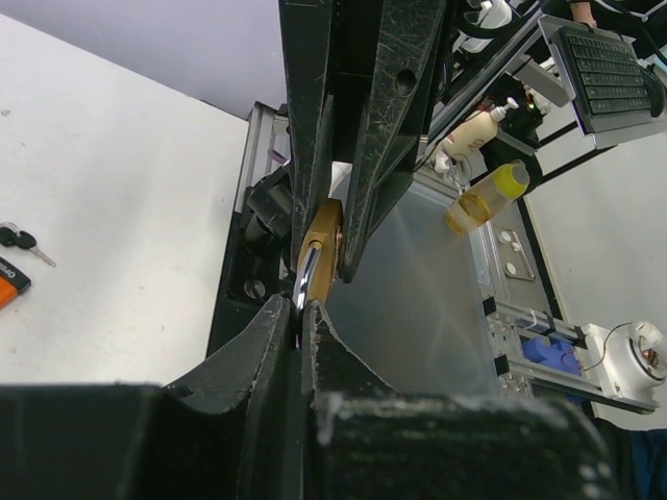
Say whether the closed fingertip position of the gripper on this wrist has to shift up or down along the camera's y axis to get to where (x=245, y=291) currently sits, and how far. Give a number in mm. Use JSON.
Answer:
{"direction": "down", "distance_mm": 37}

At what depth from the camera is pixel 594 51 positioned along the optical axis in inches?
25.70

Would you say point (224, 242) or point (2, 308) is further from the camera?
point (224, 242)

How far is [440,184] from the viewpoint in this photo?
1028 mm

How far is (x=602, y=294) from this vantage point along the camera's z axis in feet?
7.578

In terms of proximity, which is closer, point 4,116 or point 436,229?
point 4,116

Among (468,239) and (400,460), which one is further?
(468,239)

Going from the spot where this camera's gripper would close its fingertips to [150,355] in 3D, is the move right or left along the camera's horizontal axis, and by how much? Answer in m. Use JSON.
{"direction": "left", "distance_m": 0.197}

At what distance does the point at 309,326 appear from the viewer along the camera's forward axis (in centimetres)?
11.3

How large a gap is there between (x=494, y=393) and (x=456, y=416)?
32.16 inches

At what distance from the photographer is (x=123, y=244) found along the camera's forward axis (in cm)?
55.5

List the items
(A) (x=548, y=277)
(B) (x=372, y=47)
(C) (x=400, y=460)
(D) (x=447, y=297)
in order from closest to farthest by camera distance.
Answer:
1. (C) (x=400, y=460)
2. (B) (x=372, y=47)
3. (D) (x=447, y=297)
4. (A) (x=548, y=277)

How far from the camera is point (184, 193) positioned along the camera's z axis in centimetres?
64.3

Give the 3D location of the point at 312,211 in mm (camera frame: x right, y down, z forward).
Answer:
(-9, -15, 180)

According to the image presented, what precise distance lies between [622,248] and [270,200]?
7.604 feet

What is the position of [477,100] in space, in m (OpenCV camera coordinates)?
(0.235, -0.244, 0.747)

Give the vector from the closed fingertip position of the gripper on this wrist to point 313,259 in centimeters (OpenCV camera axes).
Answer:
(0.5, -1.5, 0.6)

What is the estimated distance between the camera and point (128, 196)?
593 millimetres

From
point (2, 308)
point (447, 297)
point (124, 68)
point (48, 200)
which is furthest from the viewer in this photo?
point (447, 297)

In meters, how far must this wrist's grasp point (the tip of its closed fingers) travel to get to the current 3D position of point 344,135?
0.096

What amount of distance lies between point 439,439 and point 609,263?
105.72 inches

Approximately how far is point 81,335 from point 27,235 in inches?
5.22

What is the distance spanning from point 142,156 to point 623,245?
2.392 metres

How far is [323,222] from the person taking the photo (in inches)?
6.67

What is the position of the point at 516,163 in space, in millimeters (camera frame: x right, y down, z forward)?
(338, -161, 851)

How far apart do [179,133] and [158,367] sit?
37.3 cm

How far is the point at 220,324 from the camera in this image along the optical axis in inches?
22.31
